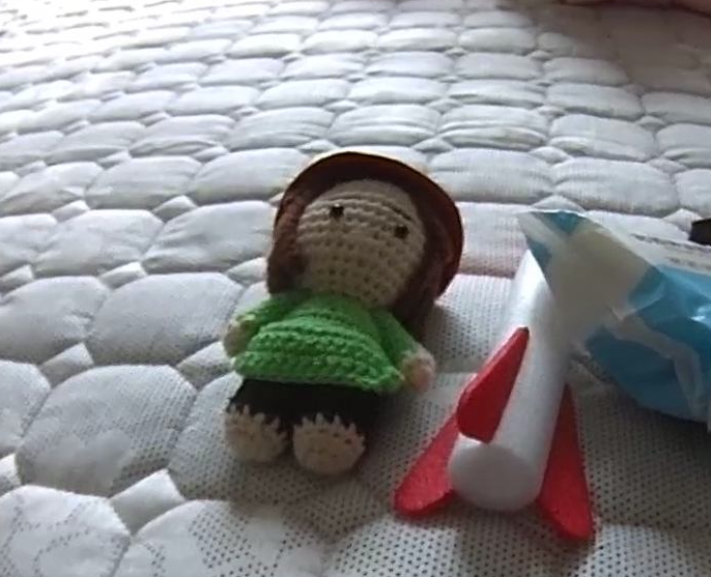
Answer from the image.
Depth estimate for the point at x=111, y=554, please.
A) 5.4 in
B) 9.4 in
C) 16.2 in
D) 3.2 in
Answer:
B
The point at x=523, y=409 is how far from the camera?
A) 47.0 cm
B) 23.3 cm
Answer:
B
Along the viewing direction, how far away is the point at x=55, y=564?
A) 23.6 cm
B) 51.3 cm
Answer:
A
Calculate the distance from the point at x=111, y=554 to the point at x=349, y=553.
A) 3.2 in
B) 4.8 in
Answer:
A
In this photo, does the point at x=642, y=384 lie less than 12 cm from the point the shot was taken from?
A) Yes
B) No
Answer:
B
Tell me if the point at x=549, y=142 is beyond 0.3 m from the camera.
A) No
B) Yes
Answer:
B
